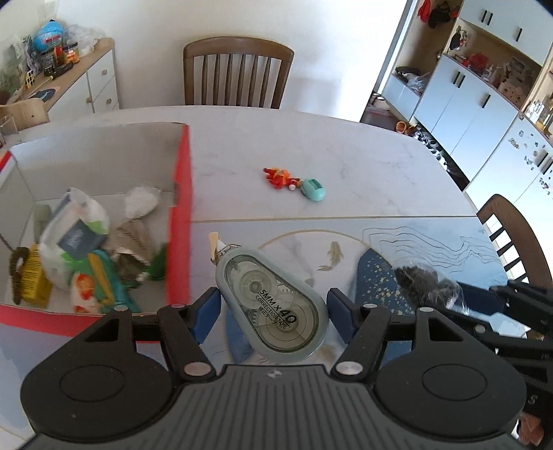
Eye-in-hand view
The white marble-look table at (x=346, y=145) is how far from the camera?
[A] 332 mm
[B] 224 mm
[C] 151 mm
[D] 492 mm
[D] 492 mm
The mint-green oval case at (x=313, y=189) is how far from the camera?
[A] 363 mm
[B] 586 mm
[A] 363 mm
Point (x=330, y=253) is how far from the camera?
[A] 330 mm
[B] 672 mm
[A] 330 mm
